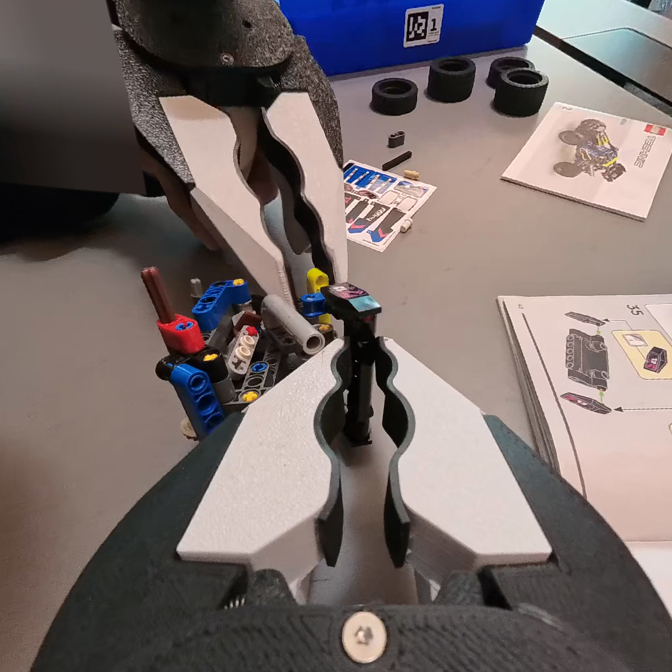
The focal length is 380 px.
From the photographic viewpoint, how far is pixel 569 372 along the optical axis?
0.579 feet

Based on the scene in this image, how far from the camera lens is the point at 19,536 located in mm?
162

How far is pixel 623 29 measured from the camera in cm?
46.3

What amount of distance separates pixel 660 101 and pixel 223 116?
421mm

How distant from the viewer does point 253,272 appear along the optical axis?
16.4 cm

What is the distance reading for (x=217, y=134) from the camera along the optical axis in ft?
0.564

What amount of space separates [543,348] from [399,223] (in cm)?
13.5

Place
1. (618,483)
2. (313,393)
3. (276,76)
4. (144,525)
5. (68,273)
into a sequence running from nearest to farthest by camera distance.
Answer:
1. (144,525)
2. (313,393)
3. (618,483)
4. (276,76)
5. (68,273)

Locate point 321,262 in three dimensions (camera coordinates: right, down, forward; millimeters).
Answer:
(-5, -31, 176)

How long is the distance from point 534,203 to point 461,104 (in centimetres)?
15.9

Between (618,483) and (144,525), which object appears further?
(618,483)

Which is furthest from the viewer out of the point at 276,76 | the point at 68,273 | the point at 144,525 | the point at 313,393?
the point at 68,273

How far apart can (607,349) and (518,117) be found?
26.3 cm

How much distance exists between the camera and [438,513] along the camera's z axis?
6.5 centimetres

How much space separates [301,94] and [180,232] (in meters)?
0.136

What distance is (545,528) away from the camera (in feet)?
0.201

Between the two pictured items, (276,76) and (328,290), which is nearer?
(328,290)

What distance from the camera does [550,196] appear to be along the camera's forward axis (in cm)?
28.0

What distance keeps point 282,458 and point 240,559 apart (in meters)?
0.023

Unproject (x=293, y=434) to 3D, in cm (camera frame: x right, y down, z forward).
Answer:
(-0.9, 2.3, 8.7)

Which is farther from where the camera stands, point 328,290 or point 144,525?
point 328,290

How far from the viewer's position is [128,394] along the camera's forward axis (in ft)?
0.664

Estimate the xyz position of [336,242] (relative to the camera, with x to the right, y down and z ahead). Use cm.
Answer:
(0.1, -4.0, 17.6)
